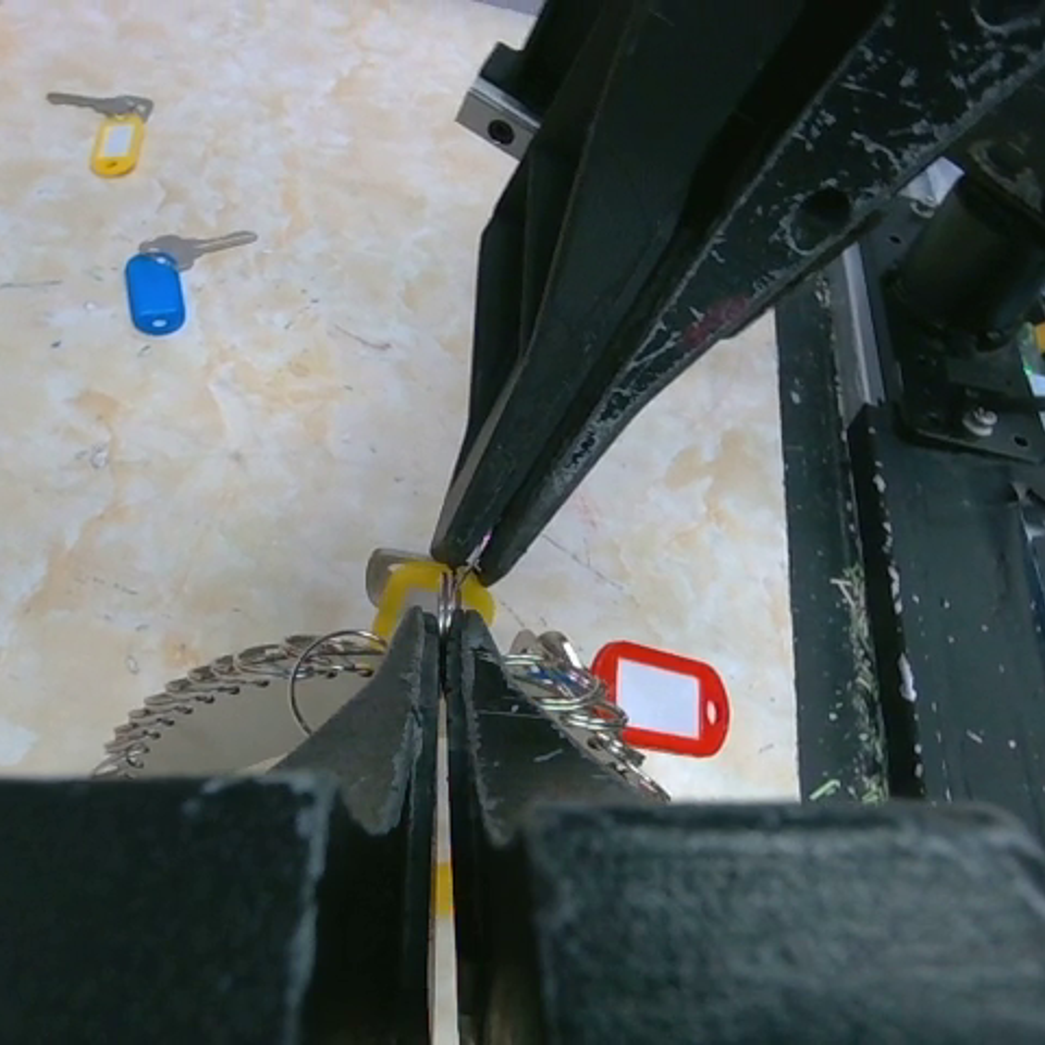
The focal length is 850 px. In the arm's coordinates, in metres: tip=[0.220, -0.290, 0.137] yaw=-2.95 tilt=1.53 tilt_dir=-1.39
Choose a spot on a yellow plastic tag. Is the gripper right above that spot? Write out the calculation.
Yellow plastic tag: at (123, 131)
Going straight down, the gripper lands at: (409, 847)
Error right in the image ≈ -0.157 m
Error up in the image ≈ 0.342 m
Image right, in the arm's axes = (cos(yaw), sin(yaw)) = (cos(-2.95), sin(-2.95)) = (-0.982, -0.190)
Image up, in the arm's axes = (-sin(yaw), cos(yaw)) = (0.190, -0.982)
Move = error right · image right + error up · image up = -0.157 · (-0.982, -0.190) + 0.342 · (0.190, -0.982) = (0.219, -0.306) m
Goal = tip + move = (0.220, -0.290) + (0.219, -0.306) = (0.439, -0.596) m
Length of the move = √(0.219² + (-0.306)²) = 0.376 m
Lined up (within 0.02 m)? 0.376 ≥ 0.02, so no
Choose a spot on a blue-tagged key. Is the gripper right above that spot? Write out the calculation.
Blue-tagged key: at (153, 277)
Going straight down, the gripper lands at: (409, 847)
Error right in the image ≈ -0.117 m
Error up in the image ≈ 0.227 m
Image right, in the arm's axes = (cos(yaw), sin(yaw)) = (cos(-2.95), sin(-2.95)) = (-0.982, -0.190)
Image up, in the arm's axes = (-sin(yaw), cos(yaw)) = (0.190, -0.982)
Move = error right · image right + error up · image up = -0.117 · (-0.982, -0.190) + 0.227 · (0.190, -0.982) = (0.158, -0.201) m
Goal = tip + move = (0.220, -0.290) + (0.158, -0.201) = (0.378, -0.491) m
Length of the move = √(0.158² + (-0.201)²) = 0.256 m
Lined up (within 0.02 m)? 0.256 ≥ 0.02, so no
